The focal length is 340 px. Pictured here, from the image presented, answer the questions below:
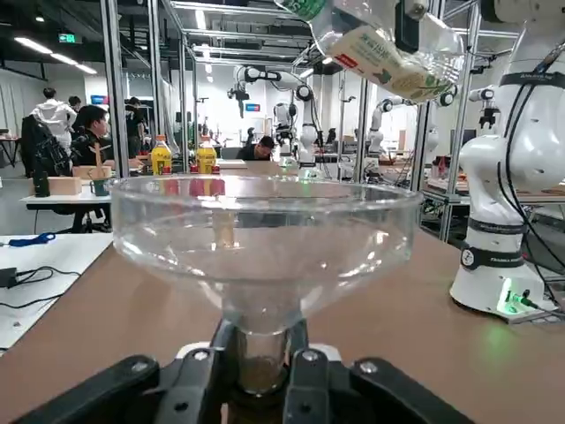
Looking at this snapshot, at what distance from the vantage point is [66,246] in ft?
3.778

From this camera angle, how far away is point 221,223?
0.314ft

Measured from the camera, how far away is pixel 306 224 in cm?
9.8

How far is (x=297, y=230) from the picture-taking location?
9.8 cm

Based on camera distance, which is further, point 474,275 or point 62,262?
point 62,262

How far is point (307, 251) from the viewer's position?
10.0 cm

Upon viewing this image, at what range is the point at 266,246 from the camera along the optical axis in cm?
9.8

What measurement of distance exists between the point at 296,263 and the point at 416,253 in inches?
44.45

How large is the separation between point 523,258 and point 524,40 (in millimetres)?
445

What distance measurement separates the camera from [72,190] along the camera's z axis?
6.375ft

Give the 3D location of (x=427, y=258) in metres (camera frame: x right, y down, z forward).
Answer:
(0.463, 0.134, 1.101)

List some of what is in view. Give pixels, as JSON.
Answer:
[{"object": "clear funnel", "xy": [266, 229]}]

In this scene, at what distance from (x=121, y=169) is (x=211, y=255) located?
1.343 m

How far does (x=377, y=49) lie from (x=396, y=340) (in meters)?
0.525

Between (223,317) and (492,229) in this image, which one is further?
(492,229)

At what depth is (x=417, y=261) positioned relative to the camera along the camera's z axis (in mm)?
1065

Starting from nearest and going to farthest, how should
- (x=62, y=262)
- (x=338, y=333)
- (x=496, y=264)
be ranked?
(x=338, y=333)
(x=496, y=264)
(x=62, y=262)

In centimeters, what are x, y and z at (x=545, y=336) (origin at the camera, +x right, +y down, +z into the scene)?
(52.5, 24.0, 68.3)
